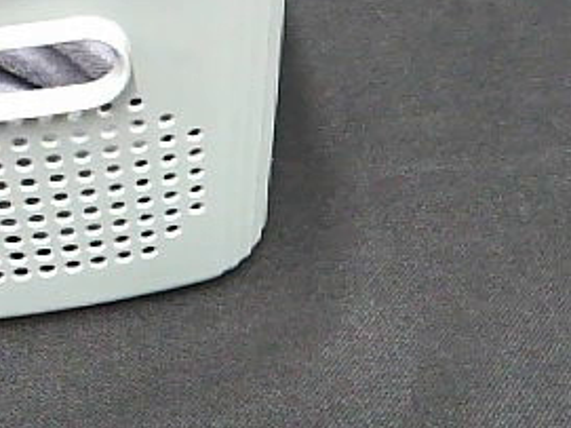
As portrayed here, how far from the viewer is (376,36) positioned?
1.840 feet

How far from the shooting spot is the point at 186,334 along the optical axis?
0.429 meters

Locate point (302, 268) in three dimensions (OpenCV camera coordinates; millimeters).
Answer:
(7, 24, 455)

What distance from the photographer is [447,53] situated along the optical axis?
55.3 cm

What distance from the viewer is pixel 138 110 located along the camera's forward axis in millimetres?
353

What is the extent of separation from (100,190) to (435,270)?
0.518ft

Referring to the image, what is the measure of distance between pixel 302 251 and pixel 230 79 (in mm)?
123

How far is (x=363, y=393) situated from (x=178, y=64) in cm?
15.5

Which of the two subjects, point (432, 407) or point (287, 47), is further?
point (287, 47)

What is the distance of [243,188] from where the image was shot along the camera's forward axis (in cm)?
40.9

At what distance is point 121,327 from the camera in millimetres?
430

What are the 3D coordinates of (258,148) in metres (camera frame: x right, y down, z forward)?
(-0.011, -0.025, 0.398)

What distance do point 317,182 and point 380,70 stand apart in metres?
0.086

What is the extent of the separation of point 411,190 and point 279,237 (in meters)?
0.068

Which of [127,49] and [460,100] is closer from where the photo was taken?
[127,49]

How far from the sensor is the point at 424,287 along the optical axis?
0.450 metres

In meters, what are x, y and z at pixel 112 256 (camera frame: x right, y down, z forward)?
(-0.068, 0.017, 0.408)

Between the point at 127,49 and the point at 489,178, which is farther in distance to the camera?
the point at 489,178

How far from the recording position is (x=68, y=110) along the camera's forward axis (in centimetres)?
34.0

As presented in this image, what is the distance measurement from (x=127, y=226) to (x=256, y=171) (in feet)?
0.179

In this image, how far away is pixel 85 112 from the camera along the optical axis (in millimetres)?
348
